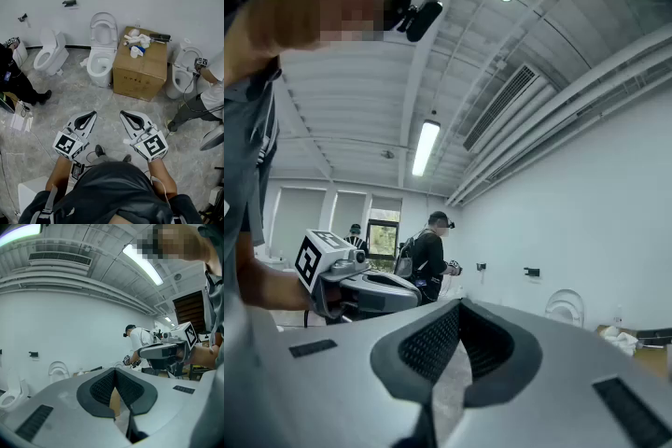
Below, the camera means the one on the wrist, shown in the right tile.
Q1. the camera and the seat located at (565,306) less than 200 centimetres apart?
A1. yes

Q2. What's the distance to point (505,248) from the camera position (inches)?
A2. about 76.2 inches

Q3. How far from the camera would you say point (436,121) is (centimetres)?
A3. about 158.0 centimetres

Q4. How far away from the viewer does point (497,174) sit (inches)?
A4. about 86.5 inches

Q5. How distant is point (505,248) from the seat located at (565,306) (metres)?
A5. about 1.181 metres

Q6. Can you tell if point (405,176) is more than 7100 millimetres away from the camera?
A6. no

